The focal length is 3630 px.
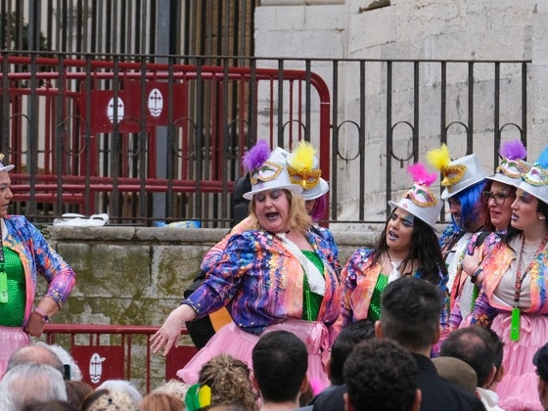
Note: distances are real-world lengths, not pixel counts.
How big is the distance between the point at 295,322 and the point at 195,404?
253 cm

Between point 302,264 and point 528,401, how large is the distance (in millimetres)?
1241

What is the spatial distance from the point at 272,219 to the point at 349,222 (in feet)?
21.5

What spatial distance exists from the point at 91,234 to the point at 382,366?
1188 centimetres

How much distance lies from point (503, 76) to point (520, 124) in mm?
738

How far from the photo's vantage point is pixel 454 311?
1801 centimetres

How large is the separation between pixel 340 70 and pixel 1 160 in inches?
445

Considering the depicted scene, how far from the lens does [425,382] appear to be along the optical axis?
1115 centimetres

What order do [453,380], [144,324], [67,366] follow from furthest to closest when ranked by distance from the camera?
1. [144,324]
2. [67,366]
3. [453,380]

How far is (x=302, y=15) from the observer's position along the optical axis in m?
29.9

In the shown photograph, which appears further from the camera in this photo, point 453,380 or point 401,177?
point 401,177

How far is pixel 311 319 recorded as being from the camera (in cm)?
1723

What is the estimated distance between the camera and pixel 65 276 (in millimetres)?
17510

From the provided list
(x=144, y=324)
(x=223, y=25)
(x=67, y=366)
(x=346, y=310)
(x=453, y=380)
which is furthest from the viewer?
(x=223, y=25)

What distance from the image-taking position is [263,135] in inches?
1128

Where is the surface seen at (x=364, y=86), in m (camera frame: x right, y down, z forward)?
(0.59, -0.77, 23.71)

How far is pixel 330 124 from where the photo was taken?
25349 mm

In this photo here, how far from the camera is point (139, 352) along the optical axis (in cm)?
2093

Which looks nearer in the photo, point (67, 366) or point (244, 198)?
point (67, 366)

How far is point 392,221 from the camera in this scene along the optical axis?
714 inches

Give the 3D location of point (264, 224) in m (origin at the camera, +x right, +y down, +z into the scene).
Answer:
(-0.04, 0.09, 17.32)

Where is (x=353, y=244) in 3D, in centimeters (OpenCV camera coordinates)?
(49, 24, 2232)
